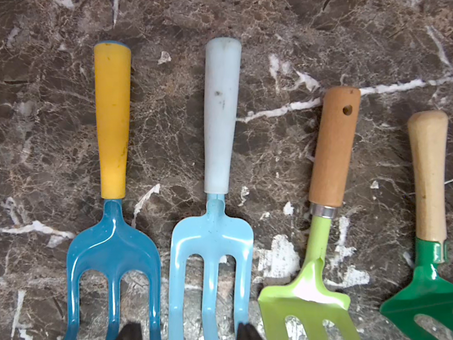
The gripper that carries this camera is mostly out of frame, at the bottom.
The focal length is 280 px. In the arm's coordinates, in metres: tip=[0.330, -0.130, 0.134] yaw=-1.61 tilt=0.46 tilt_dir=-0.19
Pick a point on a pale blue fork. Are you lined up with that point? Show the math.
Pale blue fork: at (211, 235)
Spot straight below the gripper: (177, 252)
Offset right in the picture: about 0.026 m
Offset up in the picture: about 0.012 m
Picture right, in the arm's axes = (cos(yaw), sin(yaw)) = (cos(-1.61), sin(-1.61)) = (-0.039, -0.999)
Picture up, in the arm's axes = (-sin(yaw), cos(yaw)) = (0.999, -0.039)
Move = offset right * picture right + offset up * picture up = 0.026 * (-0.039, -0.999) + 0.012 * (0.999, -0.039) = (0.011, -0.026) m
Target = tip + move = (0.330, -0.130) + (0.011, -0.026) = (0.341, -0.156) m
Length of the move = sqrt(0.011^2 + (-0.026)^2) = 0.028 m
Lined up (within 0.02 m)? 0.028 >= 0.02, so no
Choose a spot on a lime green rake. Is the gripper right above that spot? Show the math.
Lime green rake: at (315, 299)
Spot straight below the gripper: (177, 252)
Offset right in the picture: about 0.110 m
Offset up in the picture: about -0.038 m
Picture right, in the arm's axes = (cos(yaw), sin(yaw)) = (cos(-1.61), sin(-1.61)) = (-0.039, -0.999)
Picture up, in the arm's axes = (-sin(yaw), cos(yaw)) = (0.999, -0.039)
Move = offset right * picture right + offset up * picture up = 0.110 * (-0.039, -0.999) + (-0.038) * (0.999, -0.039) = (-0.042, -0.108) m
Target = tip + move = (0.330, -0.130) + (-0.042, -0.108) = (0.288, -0.238) m
Length of the move = sqrt((-0.042)^2 + (-0.108)^2) = 0.116 m
Lined up (within 0.02 m)? 0.116 >= 0.02, so no
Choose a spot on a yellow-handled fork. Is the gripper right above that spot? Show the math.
Yellow-handled fork: at (112, 235)
Spot straight below the gripper: (177, 252)
Offset right in the picture: about -0.048 m
Offset up in the picture: about 0.013 m
Picture right, in the arm's axes = (cos(yaw), sin(yaw)) = (cos(-1.61), sin(-1.61)) = (-0.039, -0.999)
Picture up, in the arm's axes = (-sin(yaw), cos(yaw)) = (0.999, -0.039)
Move = offset right * picture right + offset up * picture up = -0.048 * (-0.039, -0.999) + 0.013 * (0.999, -0.039) = (0.015, 0.047) m
Target = tip + move = (0.330, -0.130) + (0.015, 0.047) = (0.345, -0.083) m
Length of the move = sqrt(0.015^2 + 0.047^2) = 0.049 m
Lined up (within 0.02 m)? 0.049 >= 0.02, so no
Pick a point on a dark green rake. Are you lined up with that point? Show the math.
Dark green rake: at (430, 295)
Spot straight below the gripper: (177, 252)
Offset right in the picture: about 0.199 m
Offset up in the picture: about -0.034 m
Picture right, in the arm's axes = (cos(yaw), sin(yaw)) = (cos(-1.61), sin(-1.61)) = (-0.039, -0.999)
Picture up, in the arm's axes = (-sin(yaw), cos(yaw)) = (0.999, -0.039)
Move = offset right * picture right + offset up * picture up = 0.199 * (-0.039, -0.999) + (-0.034) * (0.999, -0.039) = (-0.042, -0.197) m
Target = tip + move = (0.330, -0.130) + (-0.042, -0.197) = (0.288, -0.327) m
Length of the move = sqrt((-0.042)^2 + (-0.197)^2) = 0.201 m
Lined up (within 0.02 m)? 0.201 >= 0.02, so no
